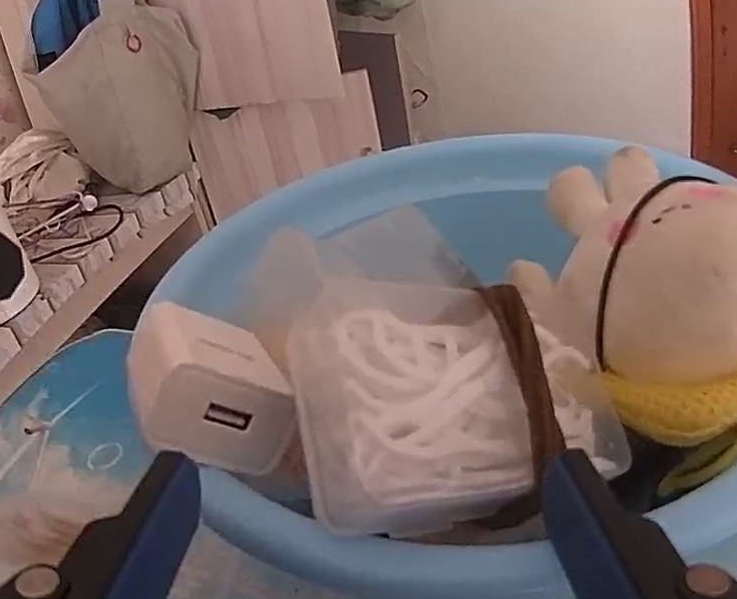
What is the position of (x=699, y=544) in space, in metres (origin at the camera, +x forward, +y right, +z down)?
(0.107, 0.069, 0.051)

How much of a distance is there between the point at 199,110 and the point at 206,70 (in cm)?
8.0

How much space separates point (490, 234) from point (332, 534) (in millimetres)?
218

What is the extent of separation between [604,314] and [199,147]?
1005mm

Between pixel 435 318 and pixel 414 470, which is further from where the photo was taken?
pixel 435 318

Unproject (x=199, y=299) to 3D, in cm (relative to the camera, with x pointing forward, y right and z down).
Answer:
(24.5, -6.9, 0.0)

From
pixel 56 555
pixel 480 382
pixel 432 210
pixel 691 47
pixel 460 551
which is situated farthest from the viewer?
pixel 691 47

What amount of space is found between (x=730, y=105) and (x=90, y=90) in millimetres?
1472

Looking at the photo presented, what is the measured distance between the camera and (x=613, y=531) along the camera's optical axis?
0.084 meters

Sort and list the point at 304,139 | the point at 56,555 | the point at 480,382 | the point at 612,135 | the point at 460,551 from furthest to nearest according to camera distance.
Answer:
the point at 612,135
the point at 304,139
the point at 56,555
the point at 480,382
the point at 460,551

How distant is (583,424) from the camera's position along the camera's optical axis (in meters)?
0.143

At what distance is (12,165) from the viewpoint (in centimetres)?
97.5

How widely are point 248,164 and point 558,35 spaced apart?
2.869ft

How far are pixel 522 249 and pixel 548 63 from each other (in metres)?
1.344

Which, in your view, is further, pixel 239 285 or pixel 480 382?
pixel 239 285

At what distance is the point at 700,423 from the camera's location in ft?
0.436

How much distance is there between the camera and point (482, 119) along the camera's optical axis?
63.18 inches

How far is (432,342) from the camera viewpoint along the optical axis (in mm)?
142

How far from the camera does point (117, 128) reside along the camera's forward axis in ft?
2.961

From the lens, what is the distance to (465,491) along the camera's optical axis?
0.422 ft

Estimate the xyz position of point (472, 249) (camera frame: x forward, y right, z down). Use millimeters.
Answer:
(318, 54, -26)

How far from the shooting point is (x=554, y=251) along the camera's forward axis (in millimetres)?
300

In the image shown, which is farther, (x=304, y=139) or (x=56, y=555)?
(x=304, y=139)
